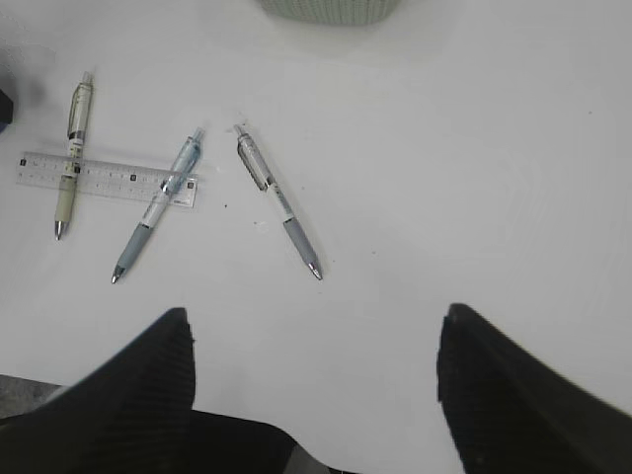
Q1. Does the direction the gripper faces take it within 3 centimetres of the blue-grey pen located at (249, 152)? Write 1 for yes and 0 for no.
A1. 0

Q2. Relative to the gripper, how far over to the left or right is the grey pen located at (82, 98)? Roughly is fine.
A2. 20 centimetres to the left or so.

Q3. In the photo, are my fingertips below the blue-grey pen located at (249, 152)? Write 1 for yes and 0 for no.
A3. 1.

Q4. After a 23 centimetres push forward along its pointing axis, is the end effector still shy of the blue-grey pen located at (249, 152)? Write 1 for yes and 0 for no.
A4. 1

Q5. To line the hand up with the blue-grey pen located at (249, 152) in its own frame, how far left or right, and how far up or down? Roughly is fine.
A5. Move the gripper 5 centimetres to the left and 4 centimetres down.

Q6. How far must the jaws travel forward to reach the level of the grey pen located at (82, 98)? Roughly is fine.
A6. It's 34 centimetres.

